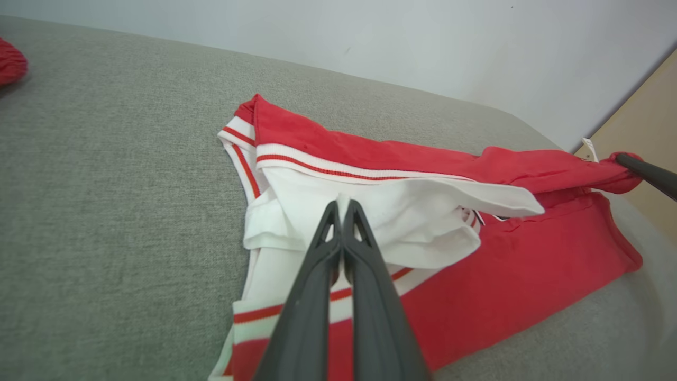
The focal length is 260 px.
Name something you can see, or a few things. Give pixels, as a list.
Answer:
- white sleeve fabric (391, 217)

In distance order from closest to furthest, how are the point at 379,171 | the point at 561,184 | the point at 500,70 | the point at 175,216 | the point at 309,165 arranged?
the point at 175,216, the point at 309,165, the point at 379,171, the point at 561,184, the point at 500,70

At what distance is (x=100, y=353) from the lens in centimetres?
8.8

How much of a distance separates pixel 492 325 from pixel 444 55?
65.3 centimetres

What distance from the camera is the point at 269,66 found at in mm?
315

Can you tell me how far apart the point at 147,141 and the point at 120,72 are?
0.317ft

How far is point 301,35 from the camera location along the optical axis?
495 mm

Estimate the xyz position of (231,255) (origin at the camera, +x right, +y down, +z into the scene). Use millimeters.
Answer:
(-52, 36, 126)

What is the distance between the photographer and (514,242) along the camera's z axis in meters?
0.197

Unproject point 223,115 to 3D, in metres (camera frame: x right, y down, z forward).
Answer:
(-0.087, -0.051, 0.197)

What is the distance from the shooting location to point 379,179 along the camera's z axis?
189mm

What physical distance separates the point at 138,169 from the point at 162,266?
0.198 ft

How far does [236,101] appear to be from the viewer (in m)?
0.217

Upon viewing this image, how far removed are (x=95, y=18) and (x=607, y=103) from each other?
4.661 ft

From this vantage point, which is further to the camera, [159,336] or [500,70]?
[500,70]

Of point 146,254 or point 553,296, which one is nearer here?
point 146,254

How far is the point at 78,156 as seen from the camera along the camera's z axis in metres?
0.132

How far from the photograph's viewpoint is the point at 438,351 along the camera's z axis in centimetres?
12.8
